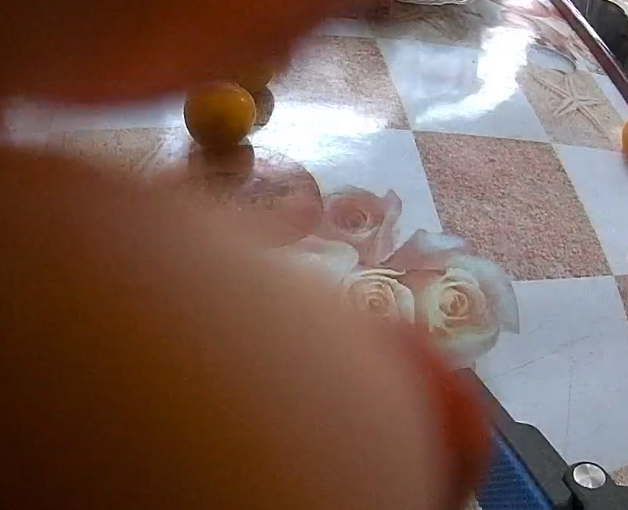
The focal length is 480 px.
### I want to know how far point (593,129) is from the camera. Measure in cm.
19.8 cm

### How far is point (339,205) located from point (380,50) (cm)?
9.4 cm

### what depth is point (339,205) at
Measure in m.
0.150 m

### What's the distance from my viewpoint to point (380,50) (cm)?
20.2 cm

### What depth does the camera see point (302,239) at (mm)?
141 mm

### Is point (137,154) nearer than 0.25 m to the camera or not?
yes

